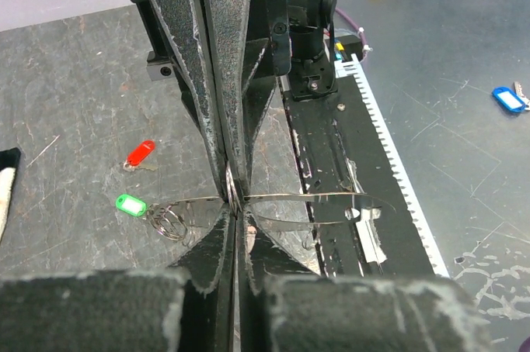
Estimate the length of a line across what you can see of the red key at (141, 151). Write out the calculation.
True span ≈ 4.9 cm
Opposite edges: (128, 164), (152, 141)
Apparent span = sqrt((152 - 128)^2 + (164 - 141)^2) = 33 px
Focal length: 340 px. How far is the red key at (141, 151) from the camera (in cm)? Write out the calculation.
Distance from the camera = focal length * true span / apparent span = 340 * 4.9 / 33 = 50.5 cm
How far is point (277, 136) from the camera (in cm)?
48.3
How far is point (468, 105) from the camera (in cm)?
46.2
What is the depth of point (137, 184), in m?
0.47
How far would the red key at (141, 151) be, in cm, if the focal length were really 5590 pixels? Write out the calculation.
Distance from the camera = focal length * true span / apparent span = 5590 * 4.9 / 33 = 830.0 cm
